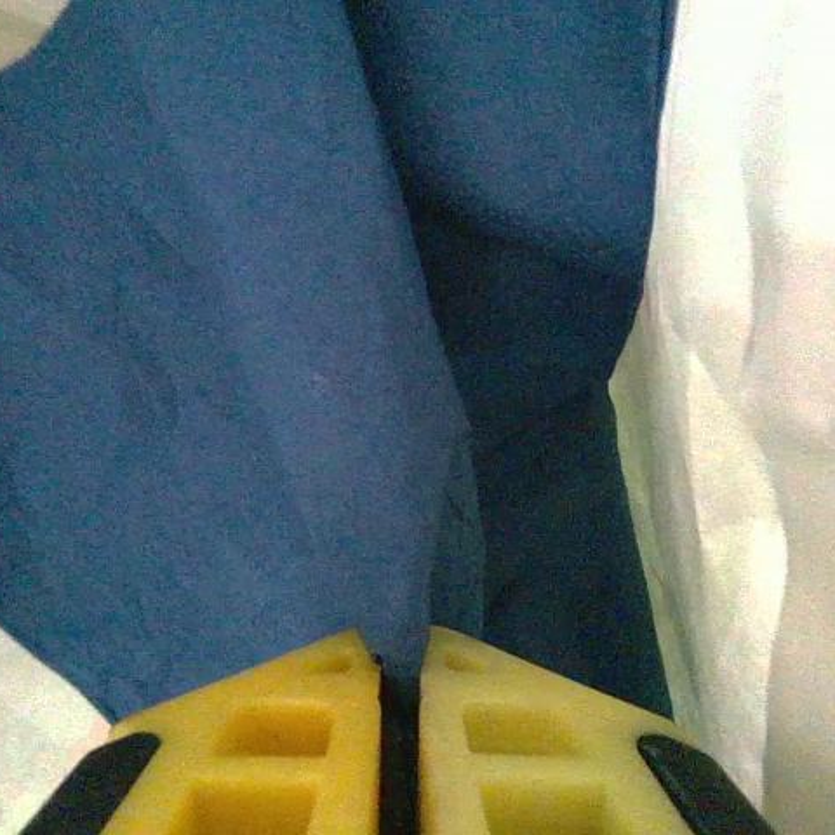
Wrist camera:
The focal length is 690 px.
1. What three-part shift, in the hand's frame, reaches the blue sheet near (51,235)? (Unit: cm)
left: 6.4 centimeters; up: 4.6 centimeters; forward: 5.7 centimeters
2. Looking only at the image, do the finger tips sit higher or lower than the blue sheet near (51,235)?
lower
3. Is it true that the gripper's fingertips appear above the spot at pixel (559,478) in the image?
no
